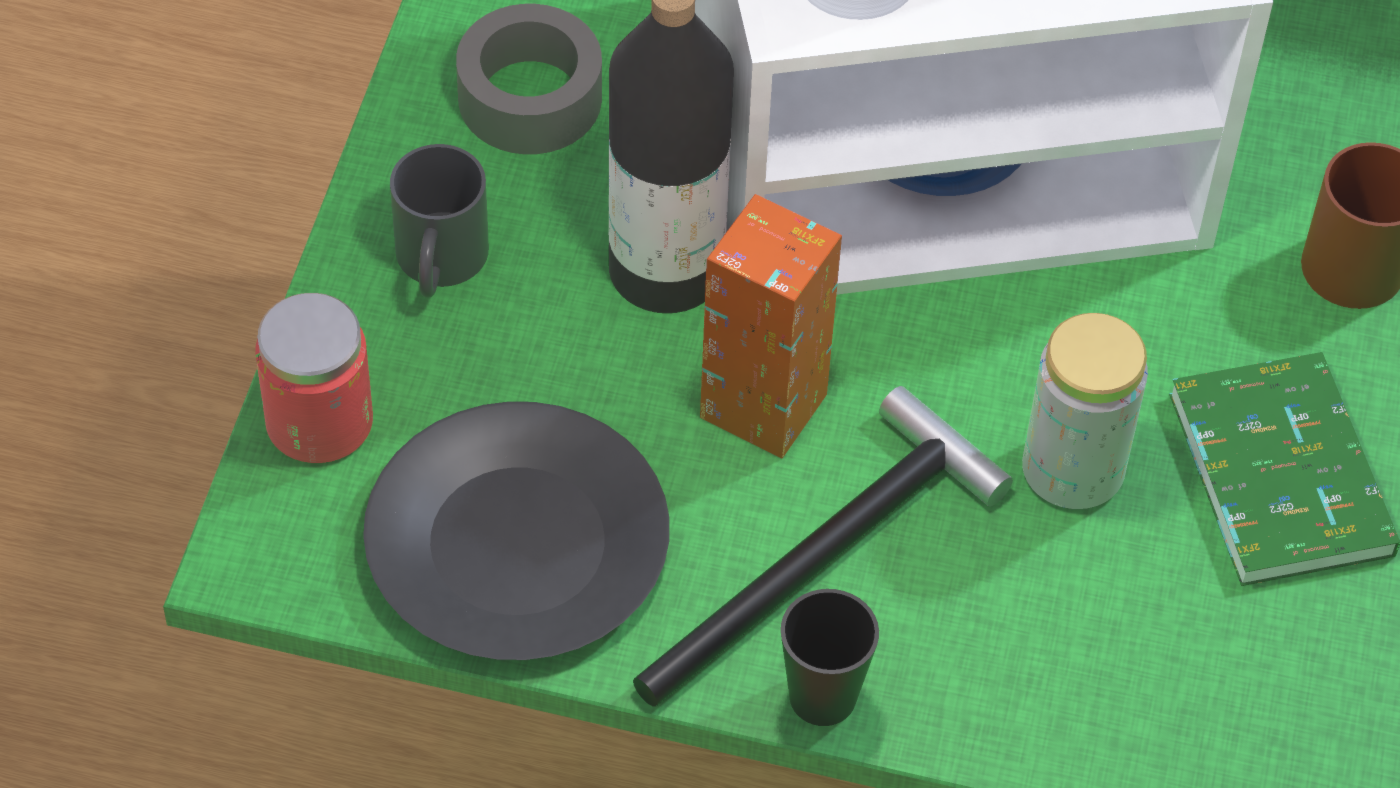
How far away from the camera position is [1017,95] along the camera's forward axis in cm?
250.5

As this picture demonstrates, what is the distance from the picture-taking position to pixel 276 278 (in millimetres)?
3593

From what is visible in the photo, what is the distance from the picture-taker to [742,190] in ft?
8.113

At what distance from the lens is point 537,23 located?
2669 millimetres

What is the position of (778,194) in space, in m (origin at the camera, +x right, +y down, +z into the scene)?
(0.060, -0.153, 2.619)

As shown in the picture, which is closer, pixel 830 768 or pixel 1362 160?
pixel 830 768

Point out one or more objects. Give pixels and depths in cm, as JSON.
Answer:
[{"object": "cup", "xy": [827, 653], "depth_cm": 237.9}, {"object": "box", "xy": [768, 325], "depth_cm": 237.5}]

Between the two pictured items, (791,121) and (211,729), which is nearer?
(791,121)

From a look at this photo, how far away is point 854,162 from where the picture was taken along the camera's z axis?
2.466m

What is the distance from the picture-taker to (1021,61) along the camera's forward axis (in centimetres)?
252.4

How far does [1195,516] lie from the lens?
2.477m

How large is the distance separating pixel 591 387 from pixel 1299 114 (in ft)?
2.025

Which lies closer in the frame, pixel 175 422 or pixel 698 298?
pixel 698 298

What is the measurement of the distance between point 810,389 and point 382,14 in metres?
1.455

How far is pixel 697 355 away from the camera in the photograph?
2548 millimetres

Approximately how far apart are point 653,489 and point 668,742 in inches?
34.43

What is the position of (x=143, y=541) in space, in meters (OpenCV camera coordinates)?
(-0.555, 0.147, 3.404)

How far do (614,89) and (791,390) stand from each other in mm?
249
